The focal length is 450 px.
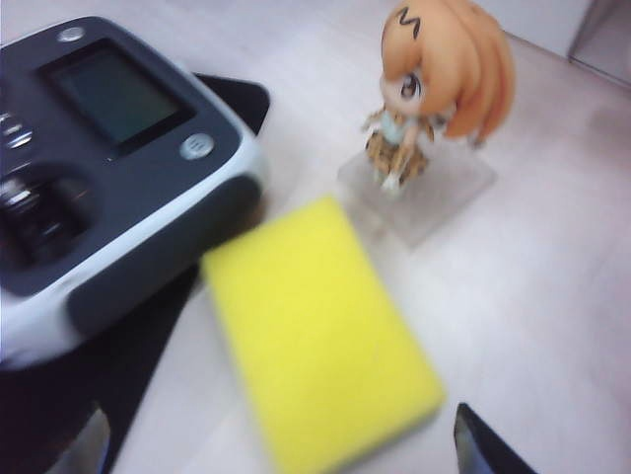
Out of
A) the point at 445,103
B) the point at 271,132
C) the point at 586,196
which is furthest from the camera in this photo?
the point at 271,132

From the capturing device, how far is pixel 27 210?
0.19 m

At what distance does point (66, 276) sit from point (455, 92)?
166 millimetres

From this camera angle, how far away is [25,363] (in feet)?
0.61

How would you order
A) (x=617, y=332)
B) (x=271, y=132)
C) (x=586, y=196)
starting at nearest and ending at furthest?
(x=617, y=332) → (x=586, y=196) → (x=271, y=132)

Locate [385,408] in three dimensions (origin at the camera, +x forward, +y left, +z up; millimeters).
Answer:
(167, -24, -64)

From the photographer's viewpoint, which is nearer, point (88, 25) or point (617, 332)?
point (617, 332)

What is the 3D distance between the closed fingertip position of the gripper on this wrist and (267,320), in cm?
9.2

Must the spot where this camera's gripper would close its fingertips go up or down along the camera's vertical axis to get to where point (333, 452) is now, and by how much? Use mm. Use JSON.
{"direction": "down", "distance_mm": 42}

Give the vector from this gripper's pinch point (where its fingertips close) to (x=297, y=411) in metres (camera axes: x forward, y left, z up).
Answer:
(0.074, 0.000, -0.029)

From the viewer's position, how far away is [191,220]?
19.9 cm

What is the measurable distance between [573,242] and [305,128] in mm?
158

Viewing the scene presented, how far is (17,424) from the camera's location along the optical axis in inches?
8.06

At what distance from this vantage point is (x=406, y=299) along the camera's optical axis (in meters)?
0.22

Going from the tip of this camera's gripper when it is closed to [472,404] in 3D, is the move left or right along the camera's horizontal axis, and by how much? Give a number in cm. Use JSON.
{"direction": "right", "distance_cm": 7.4}

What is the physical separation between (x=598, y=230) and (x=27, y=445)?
0.29 m

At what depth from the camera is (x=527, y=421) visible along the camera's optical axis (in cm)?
18.8

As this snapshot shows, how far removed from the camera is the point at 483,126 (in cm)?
18.7

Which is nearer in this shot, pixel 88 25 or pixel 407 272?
pixel 407 272

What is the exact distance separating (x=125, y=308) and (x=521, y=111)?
0.775 feet

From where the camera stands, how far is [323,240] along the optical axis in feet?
0.66

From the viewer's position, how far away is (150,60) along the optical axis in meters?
0.24

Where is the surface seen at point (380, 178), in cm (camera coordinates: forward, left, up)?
(23.8, -3.1, 3.0)

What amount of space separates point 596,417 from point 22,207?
0.832 ft

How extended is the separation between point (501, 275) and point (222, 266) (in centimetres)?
13.3

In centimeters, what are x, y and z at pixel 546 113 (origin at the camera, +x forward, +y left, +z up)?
(25.9, -13.0, 7.0)
